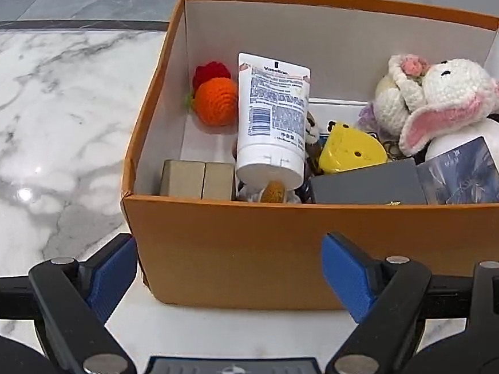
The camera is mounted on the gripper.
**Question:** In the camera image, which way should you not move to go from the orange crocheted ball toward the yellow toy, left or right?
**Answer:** left

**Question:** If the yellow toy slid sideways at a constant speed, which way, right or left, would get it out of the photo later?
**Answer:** left

